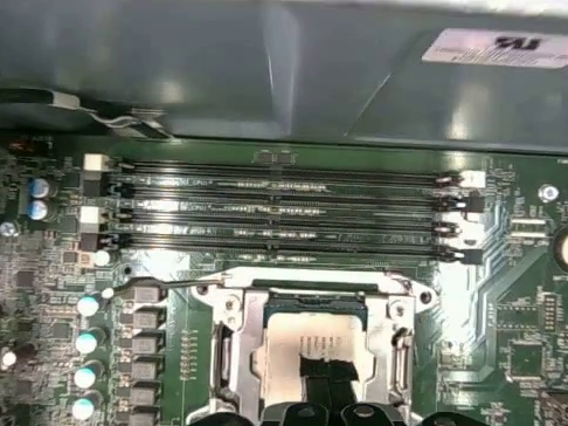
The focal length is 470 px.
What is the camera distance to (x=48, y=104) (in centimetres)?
15.1

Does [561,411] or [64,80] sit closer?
[64,80]

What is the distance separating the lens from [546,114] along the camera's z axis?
13.7 centimetres

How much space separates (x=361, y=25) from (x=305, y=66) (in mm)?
26

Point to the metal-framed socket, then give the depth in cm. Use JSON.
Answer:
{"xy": [312, 287], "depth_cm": 19.8}

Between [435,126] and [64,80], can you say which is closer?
[64,80]

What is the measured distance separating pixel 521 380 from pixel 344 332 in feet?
0.273

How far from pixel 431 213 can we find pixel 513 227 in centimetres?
3.8

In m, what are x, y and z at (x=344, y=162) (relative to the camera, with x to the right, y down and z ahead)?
(0.026, -0.022, 0.198)

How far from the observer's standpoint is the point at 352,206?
19.8 cm

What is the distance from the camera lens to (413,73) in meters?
0.106

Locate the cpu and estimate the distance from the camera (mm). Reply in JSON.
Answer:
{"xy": [299, 347], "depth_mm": 191}

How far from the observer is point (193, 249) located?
7.86 inches

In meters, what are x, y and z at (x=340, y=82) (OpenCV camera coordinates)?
(0.014, -0.033, 0.117)

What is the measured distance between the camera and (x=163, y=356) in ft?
0.654

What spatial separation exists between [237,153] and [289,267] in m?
0.053

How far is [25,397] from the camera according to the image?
0.656 feet

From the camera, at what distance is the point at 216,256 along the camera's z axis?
200mm
